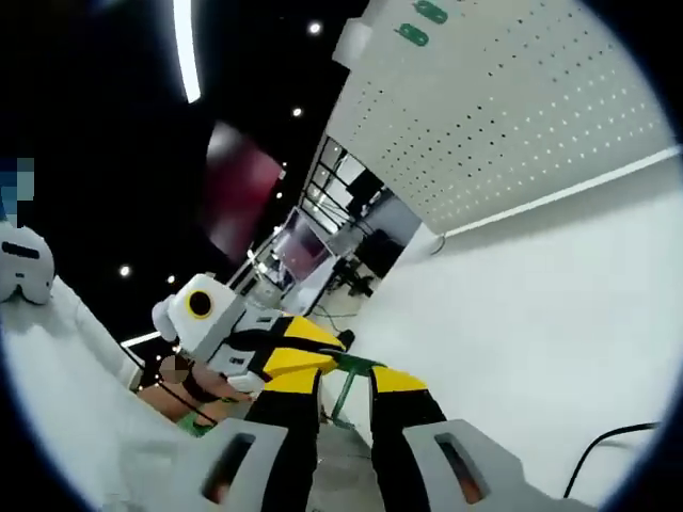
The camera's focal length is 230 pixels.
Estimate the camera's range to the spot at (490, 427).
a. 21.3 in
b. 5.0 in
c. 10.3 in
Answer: b.
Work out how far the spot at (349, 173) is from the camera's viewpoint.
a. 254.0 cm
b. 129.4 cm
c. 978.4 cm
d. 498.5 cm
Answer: d.
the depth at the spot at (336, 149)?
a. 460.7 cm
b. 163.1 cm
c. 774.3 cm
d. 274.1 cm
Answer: a.
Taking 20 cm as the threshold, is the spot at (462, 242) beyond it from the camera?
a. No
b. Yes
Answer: b.
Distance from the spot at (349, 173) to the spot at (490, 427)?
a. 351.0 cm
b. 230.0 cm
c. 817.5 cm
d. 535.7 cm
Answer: d.
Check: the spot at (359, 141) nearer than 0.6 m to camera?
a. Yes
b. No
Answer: a.
